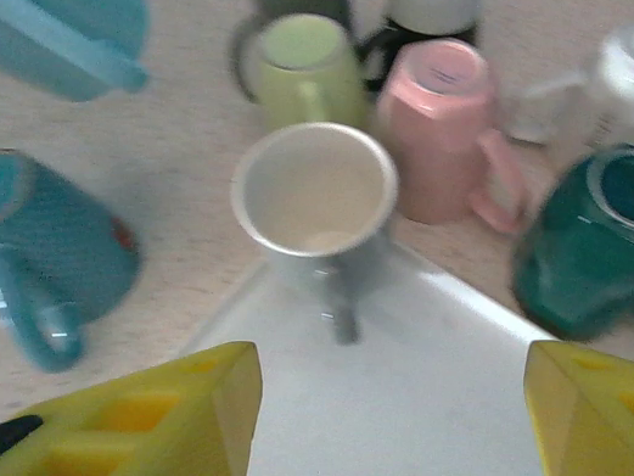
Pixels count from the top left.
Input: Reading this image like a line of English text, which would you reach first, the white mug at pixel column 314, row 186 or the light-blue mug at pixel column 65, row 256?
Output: The light-blue mug.
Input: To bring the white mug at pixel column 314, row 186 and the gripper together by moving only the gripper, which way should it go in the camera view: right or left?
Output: Left.
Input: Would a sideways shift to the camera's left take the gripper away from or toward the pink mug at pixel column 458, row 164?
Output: Away from.
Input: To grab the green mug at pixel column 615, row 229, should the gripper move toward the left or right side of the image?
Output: Right.
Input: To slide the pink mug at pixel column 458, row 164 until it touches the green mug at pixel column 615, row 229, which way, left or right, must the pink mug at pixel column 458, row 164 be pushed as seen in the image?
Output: Right.
